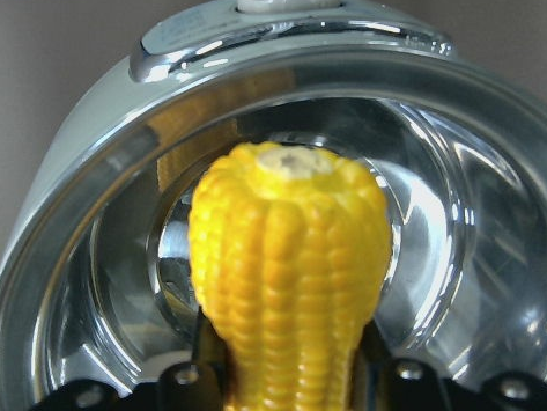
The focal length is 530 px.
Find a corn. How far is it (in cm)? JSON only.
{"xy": [290, 232], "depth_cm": 12.0}
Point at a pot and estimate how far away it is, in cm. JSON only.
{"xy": [534, 243], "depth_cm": 22.3}
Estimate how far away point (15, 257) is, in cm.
15.9
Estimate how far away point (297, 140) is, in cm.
25.1
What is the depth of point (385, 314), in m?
0.294
